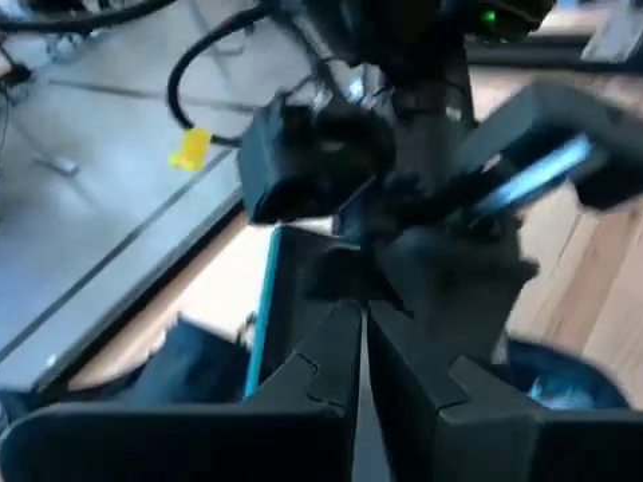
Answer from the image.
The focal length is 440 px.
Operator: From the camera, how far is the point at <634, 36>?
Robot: Estimated at 51.5 centimetres.
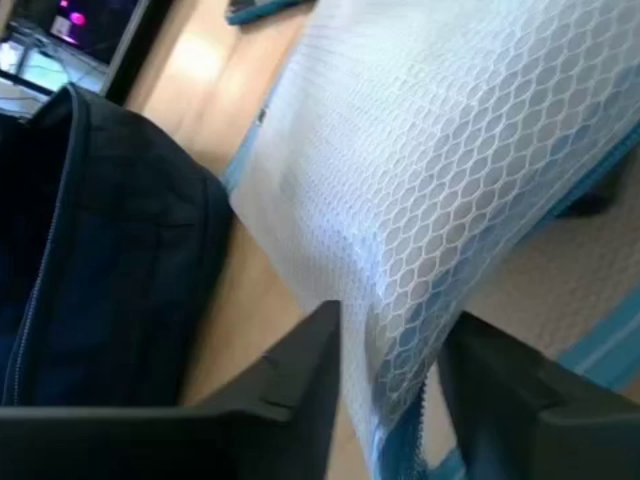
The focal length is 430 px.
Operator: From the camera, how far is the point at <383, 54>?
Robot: Estimated at 15.0 centimetres.
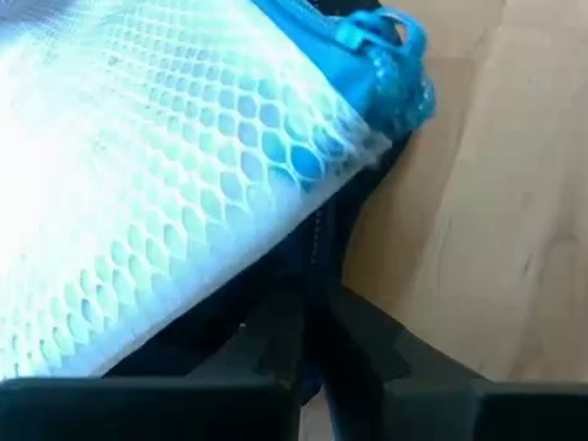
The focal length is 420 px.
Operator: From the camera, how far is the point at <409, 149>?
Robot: Estimated at 13.4 centimetres.
